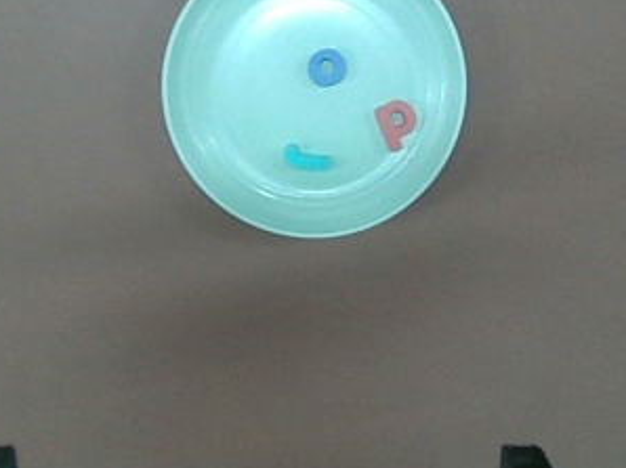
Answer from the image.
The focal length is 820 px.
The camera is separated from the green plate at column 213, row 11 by 52.4 cm.
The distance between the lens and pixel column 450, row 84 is 53.3 cm.
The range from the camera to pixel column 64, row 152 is 55.5 cm.
